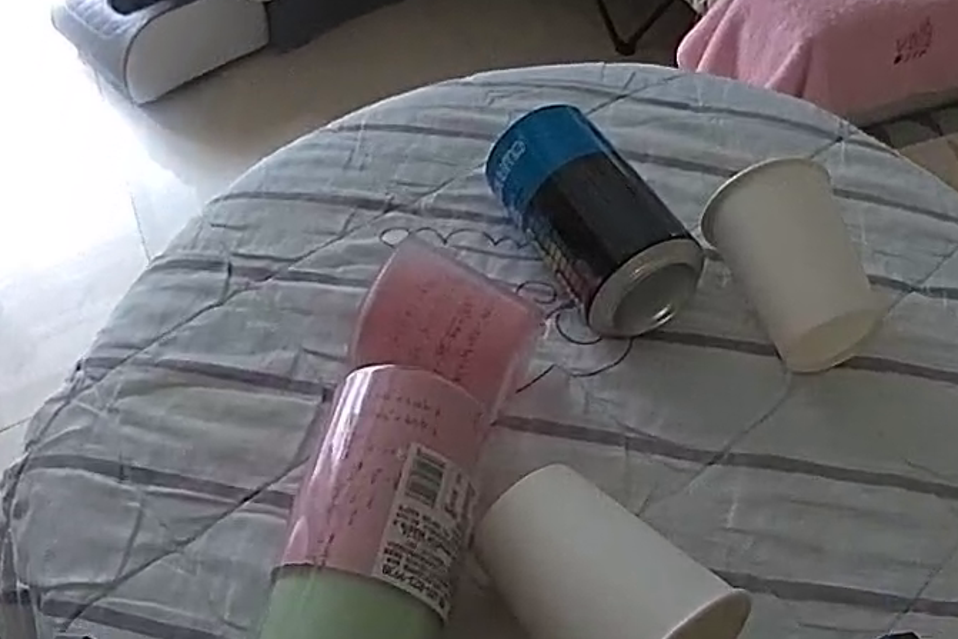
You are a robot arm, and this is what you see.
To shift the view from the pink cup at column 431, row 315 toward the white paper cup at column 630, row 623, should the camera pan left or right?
right
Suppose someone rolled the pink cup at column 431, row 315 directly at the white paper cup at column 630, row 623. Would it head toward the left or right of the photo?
right
